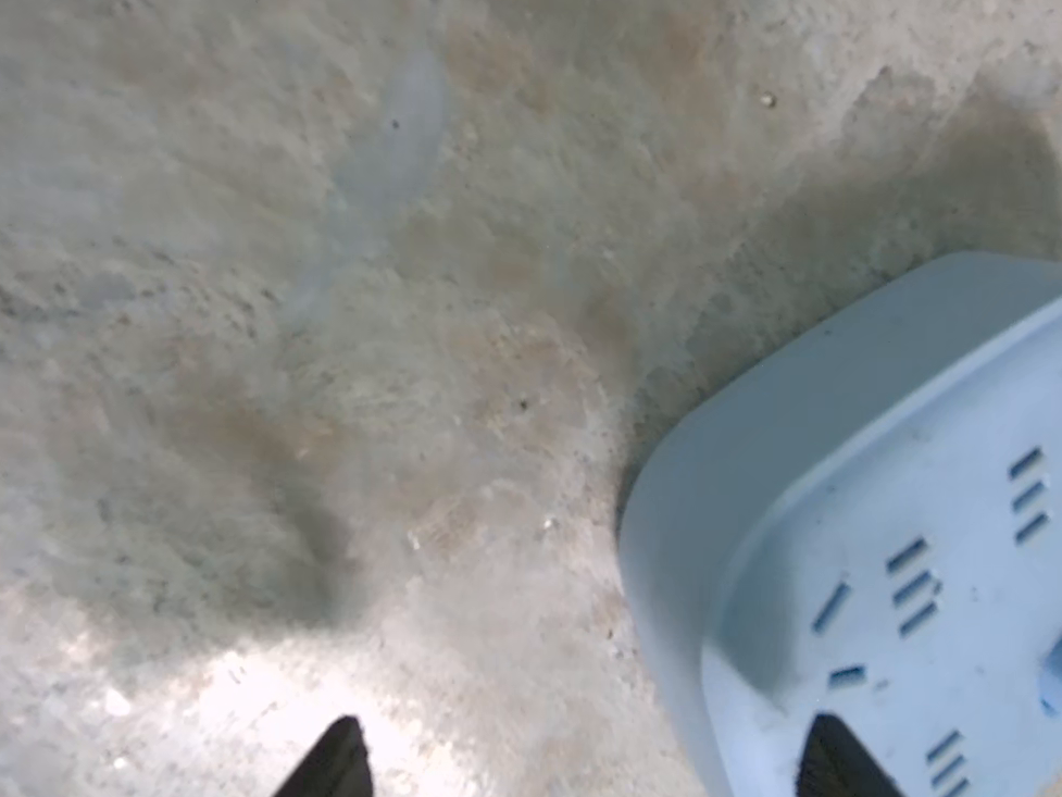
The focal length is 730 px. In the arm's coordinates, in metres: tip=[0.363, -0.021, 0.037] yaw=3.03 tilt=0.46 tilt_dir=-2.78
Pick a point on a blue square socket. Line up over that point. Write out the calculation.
Blue square socket: at (910, 567)
Going straight down, the gripper lands at: (522, 623)
Gap right in the picture: about 0.049 m
Gap up in the picture: about 0.015 m
Picture right, in the arm's axes = (cos(yaw), sin(yaw)) = (cos(3.03), sin(3.03)) = (-0.994, 0.111)
Picture up, in the arm's axes = (-sin(yaw), cos(yaw)) = (-0.111, -0.994)
Move = gap right * picture right + gap up * picture up = 0.049 * (-0.994, 0.111) + 0.015 * (-0.111, -0.994) = (-0.050, -0.009) m
Target = tip + move = (0.363, -0.021) + (-0.050, -0.009) = (0.313, -0.030) m
Distance to move = sqrt((-0.050)^2 + (-0.009)^2) = 0.051 m
Already lined up (within 0.02 m)? 0.051 >= 0.02, so no
